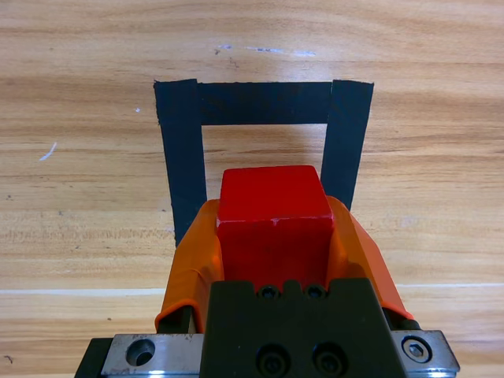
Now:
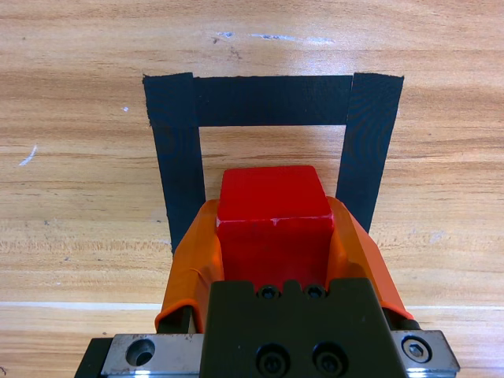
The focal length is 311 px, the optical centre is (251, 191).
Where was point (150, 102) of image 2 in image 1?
[159, 104]
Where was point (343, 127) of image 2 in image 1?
[325, 125]
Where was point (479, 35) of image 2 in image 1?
[432, 50]
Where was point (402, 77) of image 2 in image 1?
[372, 84]
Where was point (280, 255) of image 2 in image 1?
moved
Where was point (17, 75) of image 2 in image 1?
[43, 81]
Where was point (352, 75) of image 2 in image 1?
[331, 81]
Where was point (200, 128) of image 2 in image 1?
[202, 127]
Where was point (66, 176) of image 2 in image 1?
[81, 170]
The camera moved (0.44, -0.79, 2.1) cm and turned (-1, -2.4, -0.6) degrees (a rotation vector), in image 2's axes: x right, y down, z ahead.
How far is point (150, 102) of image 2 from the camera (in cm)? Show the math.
In image 1: (159, 104)
Lens distortion: small
With the camera's turn undone = (159, 104) rotated by (1, 2.4, 0.6) degrees = (174, 98)
Shift in x = 174 - 150 = 24 px
Pixels from centre = 174 - 251 = -77 px
Depth = (focal length * move right - pixels from centre * move ahead) / shift = (311 * 0.44 - (-77) * 2.1) / 24 = (136.84 - (-161.7)) / 24 = 298.54 / 24 = 12.4 cm
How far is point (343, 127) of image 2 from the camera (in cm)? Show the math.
In image 1: (325, 125)
Lens distortion: small
With the camera's turn undone = (325, 125) rotated by (1, 2.4, 0.6) degrees = (340, 119)
Shift in y = 119 - 127 = -8 px, too small to triangulate
Estimated depth: about 13.0 cm
